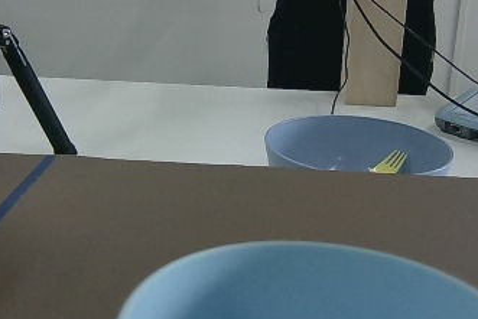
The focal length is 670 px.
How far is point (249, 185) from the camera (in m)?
0.570
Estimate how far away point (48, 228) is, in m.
0.480
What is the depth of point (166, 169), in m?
0.594
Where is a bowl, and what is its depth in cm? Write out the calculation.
Location: (329, 142)
Opposite edges: (264, 139), (449, 148)
Size in the image = √((449 − 264)² + (148 − 139)²) = 185 px
Physical size ≈ 19.6 cm
Distance = focal length × physical size / size in the image = 670 × 19.6 / 185 = 71.0 cm
